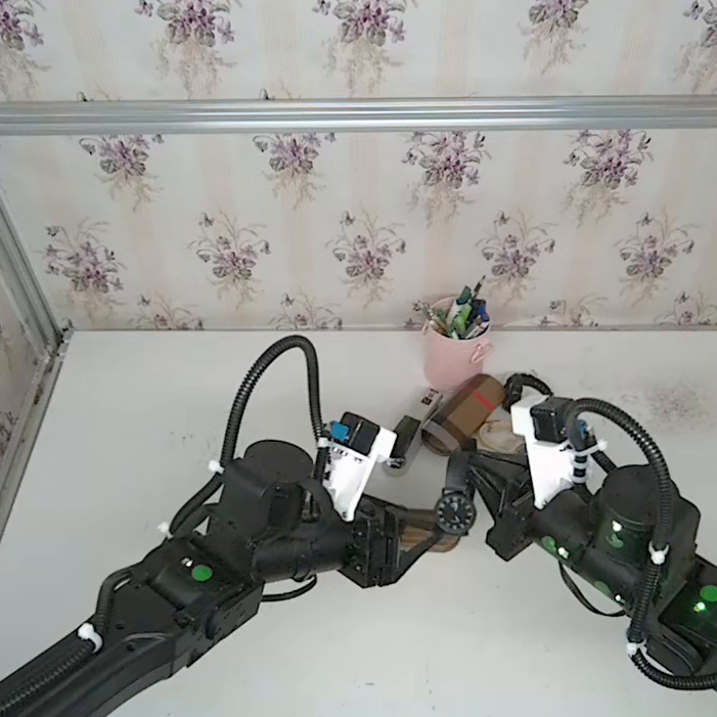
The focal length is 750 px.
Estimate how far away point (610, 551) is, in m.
0.57
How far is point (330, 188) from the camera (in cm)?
107.1
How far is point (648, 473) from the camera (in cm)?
56.4
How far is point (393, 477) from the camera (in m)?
1.03
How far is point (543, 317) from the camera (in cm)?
125.6
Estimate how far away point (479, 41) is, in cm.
92.5
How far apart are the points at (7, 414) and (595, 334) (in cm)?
94.1
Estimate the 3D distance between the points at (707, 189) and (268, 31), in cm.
65.0
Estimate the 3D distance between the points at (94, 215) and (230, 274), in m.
0.21
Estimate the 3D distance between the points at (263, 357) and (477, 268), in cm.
67.7
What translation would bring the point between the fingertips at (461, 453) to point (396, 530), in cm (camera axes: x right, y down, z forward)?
-6.4, 6.2, -6.6
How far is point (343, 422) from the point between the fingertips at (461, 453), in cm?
12.3
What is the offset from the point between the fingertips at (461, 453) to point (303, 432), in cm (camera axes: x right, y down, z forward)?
-14.5, -2.3, -6.0
